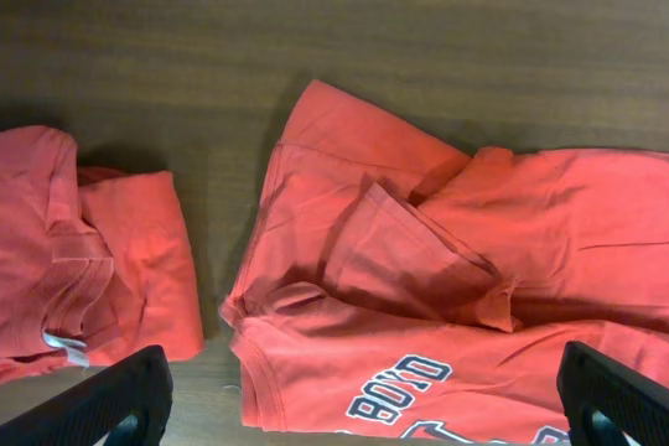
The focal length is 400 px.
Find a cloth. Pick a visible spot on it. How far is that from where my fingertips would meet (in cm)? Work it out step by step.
Where the fingertips would meet: at (364, 365), depth ≈ 9.5 cm
Cloth: at (51, 264), depth ≈ 34.5 cm
Forward = object depth − fingertip depth = 34.5 − 9.5 = 25.0 cm
Right of the fingertips ≈ -27.4 cm
Down from the fingertips ≈ 0.2 cm
Straight-line distance = √(forward² + right² + down²) = √(25.0² + (-27.4)² + 0.2²) = 37.1 cm
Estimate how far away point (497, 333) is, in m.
0.343
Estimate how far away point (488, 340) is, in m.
0.343
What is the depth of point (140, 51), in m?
0.404
